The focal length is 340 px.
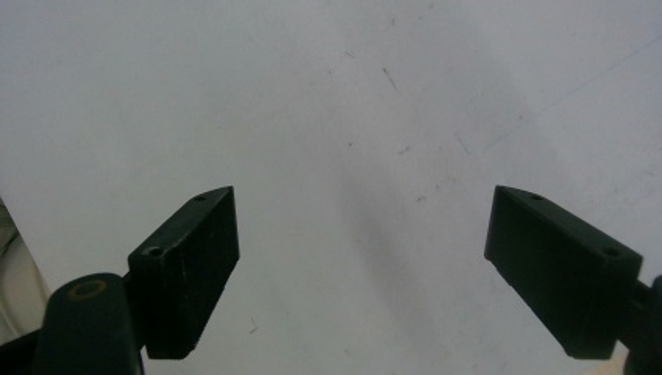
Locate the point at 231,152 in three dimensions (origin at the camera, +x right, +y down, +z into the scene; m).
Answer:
(-0.056, -0.020, 0.193)

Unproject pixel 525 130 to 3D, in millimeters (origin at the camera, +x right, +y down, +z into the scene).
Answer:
(101, -29, 175)

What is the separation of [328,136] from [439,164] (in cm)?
6.1

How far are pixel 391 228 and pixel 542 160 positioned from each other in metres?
0.09

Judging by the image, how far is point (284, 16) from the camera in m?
0.19

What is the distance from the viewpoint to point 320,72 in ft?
0.62

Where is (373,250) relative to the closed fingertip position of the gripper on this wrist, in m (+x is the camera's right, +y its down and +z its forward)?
(0.014, 0.028, 0.070)

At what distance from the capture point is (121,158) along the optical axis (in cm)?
20.1

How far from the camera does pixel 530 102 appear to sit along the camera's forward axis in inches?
6.89

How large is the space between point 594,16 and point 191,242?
217mm

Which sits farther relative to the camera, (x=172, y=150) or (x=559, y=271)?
(x=172, y=150)

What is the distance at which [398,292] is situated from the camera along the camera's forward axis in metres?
0.18

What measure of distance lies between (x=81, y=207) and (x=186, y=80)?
9.9 centimetres

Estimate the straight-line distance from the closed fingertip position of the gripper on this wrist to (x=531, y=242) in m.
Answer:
0.05

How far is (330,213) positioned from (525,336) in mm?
118

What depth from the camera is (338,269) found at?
18.4cm

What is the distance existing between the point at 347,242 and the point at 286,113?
79 mm

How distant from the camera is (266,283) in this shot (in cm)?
18.9

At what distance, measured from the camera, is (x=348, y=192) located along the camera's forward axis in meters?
0.18

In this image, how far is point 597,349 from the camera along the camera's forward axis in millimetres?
68

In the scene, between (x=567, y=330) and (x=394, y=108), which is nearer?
(x=567, y=330)

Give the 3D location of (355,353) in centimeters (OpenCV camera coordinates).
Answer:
(1.3, 9.0, 18.2)

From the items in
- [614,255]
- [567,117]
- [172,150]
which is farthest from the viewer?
[172,150]

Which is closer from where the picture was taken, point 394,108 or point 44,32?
point 394,108

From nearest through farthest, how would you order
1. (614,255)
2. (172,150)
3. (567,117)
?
(614,255) → (567,117) → (172,150)

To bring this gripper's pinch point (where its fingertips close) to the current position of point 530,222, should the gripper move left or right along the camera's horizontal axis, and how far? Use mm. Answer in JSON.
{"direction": "right", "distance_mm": 40}

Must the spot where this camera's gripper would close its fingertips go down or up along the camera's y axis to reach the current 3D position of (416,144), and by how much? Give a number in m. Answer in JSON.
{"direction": "up", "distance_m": 0.029}
